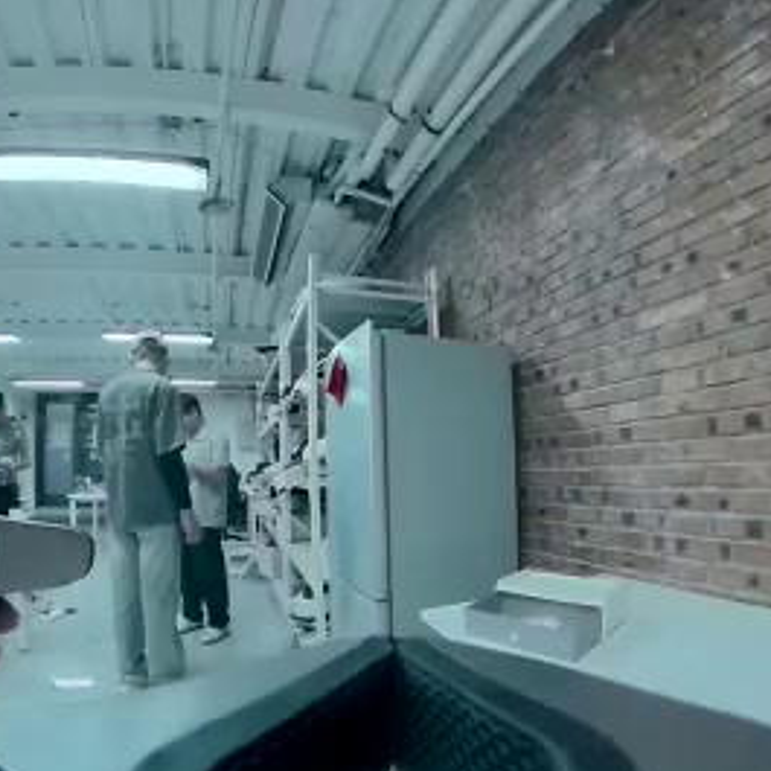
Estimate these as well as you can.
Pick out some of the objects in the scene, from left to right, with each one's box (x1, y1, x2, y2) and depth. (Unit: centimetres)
1. white metal shelf: [256, 256, 439, 640], 209.6 cm
2. white refrigerator: [326, 323, 518, 637], 134.8 cm
3. white box: [498, 570, 631, 640], 74.6 cm

